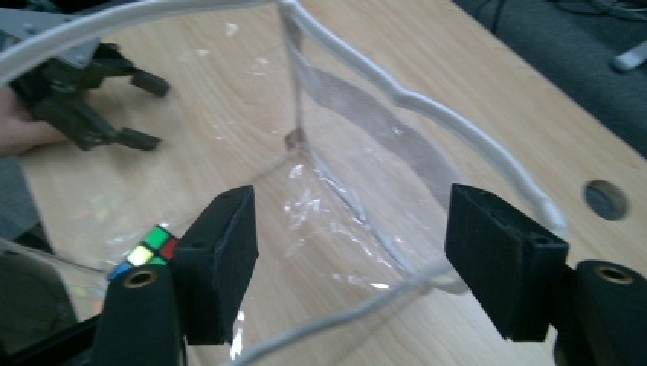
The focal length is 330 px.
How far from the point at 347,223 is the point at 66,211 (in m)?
0.29

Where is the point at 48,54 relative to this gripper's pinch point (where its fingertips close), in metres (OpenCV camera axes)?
(-0.157, -0.076, 0.065)

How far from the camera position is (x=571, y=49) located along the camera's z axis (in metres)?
1.32

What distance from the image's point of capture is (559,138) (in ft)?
1.30

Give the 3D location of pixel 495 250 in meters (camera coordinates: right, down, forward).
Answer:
(0.039, 0.016, 0.076)

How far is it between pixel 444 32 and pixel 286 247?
370 mm

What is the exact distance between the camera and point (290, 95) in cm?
41.0

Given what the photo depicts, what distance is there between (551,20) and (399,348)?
1640 millimetres

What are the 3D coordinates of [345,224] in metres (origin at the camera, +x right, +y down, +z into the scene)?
(0.023, 0.044, 0.345)

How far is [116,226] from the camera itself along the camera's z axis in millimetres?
336

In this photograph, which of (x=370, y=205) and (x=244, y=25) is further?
(x=244, y=25)

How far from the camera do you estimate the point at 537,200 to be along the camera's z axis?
13.6 centimetres

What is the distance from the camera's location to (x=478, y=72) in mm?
435

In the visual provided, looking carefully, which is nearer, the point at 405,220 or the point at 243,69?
the point at 405,220

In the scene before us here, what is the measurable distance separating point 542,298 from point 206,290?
0.225 feet

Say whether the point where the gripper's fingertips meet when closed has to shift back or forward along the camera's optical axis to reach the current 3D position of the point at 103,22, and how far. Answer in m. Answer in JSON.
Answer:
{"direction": "forward", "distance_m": 0.063}

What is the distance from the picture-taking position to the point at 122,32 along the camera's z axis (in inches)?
17.47

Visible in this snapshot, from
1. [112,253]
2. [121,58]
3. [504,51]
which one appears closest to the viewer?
[112,253]

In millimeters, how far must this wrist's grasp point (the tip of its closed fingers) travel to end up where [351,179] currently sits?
255

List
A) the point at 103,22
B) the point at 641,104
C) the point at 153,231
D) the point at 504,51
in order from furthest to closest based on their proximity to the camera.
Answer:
the point at 641,104 → the point at 504,51 → the point at 153,231 → the point at 103,22

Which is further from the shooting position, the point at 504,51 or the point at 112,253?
the point at 504,51

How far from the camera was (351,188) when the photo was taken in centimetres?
36.2

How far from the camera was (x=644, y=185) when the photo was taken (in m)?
0.37

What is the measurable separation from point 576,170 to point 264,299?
14.73 inches

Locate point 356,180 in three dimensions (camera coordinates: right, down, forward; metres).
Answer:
(0.037, -0.002, 0.365)

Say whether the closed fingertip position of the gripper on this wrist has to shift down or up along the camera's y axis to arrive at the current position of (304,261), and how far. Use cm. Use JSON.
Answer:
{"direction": "down", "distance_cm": 7.1}

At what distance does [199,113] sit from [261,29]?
0.509 ft
